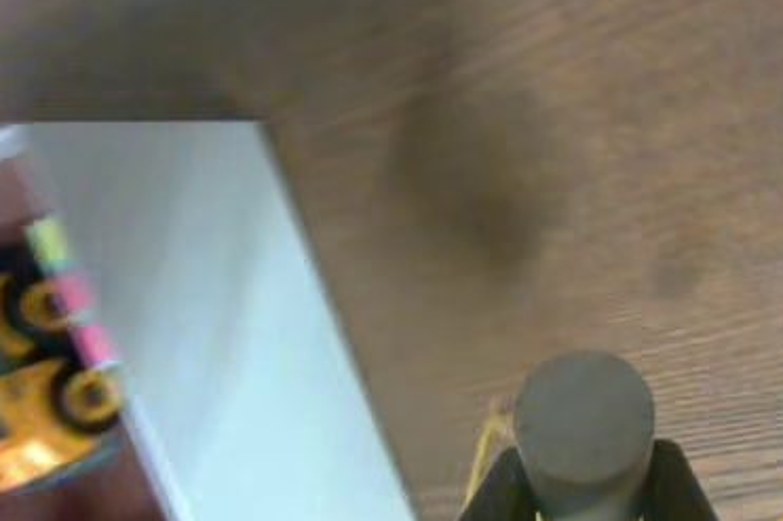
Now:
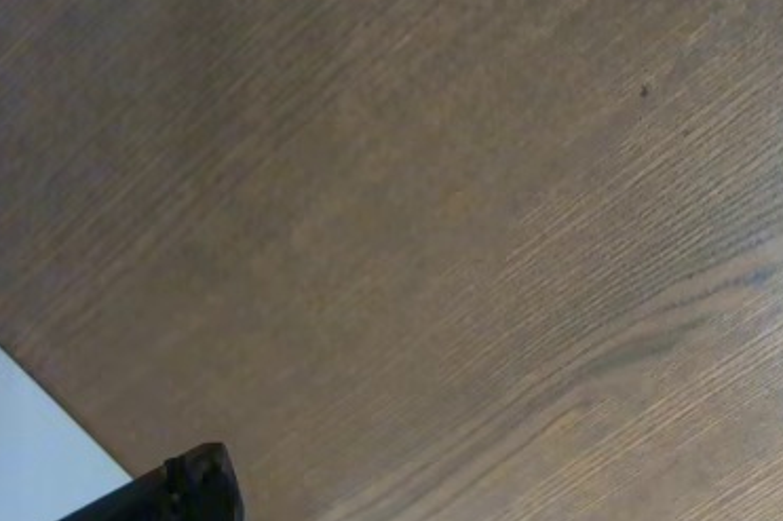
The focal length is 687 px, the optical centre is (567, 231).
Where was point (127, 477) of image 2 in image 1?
[333, 334]
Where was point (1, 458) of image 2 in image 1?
[228, 261]
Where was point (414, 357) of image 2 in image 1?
[741, 346]
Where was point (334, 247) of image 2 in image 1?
[702, 168]
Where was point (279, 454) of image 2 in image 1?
[515, 386]
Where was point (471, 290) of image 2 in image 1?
out of view
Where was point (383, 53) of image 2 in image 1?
out of view
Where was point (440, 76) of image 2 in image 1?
out of view
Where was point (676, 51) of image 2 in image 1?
out of view
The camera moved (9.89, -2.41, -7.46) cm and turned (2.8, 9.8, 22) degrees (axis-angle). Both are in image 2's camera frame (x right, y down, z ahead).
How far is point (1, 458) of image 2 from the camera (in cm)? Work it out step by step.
Same point in image 1: (228, 261)
Lens distortion: too large to triangulate
Depth ~ 28.4 cm
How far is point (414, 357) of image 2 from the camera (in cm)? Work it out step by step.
Same point in image 1: (741, 346)
Lens distortion: small
Corrected for the turn = (741, 346) rotated by (-2.8, -9.8, -22) degrees = (659, 326)
Disparity in x = 659 - 414 = 245 px
Pixels from centre = 659 - 567 = 92 px
Depth = (focal length * move right - pixels from centre * move ahead) / disparity = (687 * 9.89 - 92 * (-7.46)) / 245 = (6794.43 - (-686.32)) / 245 = 7480.75 / 245 = 30.5 cm
